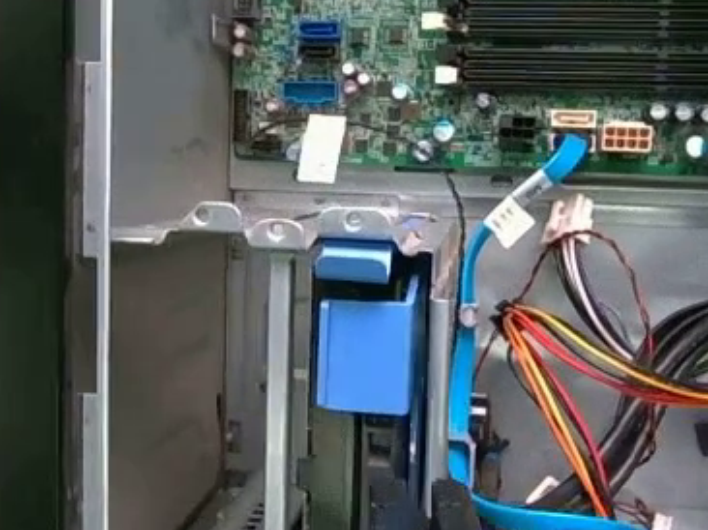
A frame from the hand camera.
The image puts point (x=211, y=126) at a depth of 30.5 cm.
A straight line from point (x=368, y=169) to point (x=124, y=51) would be 11.8 cm long.
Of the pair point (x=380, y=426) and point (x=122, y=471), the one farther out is point (x=122, y=471).
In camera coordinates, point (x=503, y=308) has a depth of 29.7 cm.
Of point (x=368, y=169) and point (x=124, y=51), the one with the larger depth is point (x=368, y=169).
